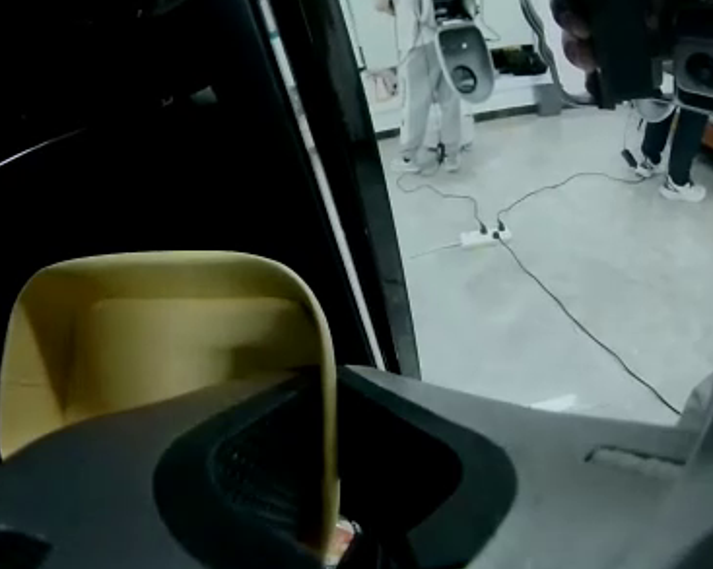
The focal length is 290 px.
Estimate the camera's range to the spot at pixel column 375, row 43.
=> roughly 84.2 inches
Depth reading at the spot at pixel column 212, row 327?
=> roughly 5.3 inches
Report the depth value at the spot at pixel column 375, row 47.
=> roughly 85.1 inches
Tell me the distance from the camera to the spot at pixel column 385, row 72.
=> roughly 90.2 inches
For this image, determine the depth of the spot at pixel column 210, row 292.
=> roughly 5.1 inches
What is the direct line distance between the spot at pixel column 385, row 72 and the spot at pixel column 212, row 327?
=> roughly 116.5 inches
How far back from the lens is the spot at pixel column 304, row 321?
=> roughly 5.3 inches
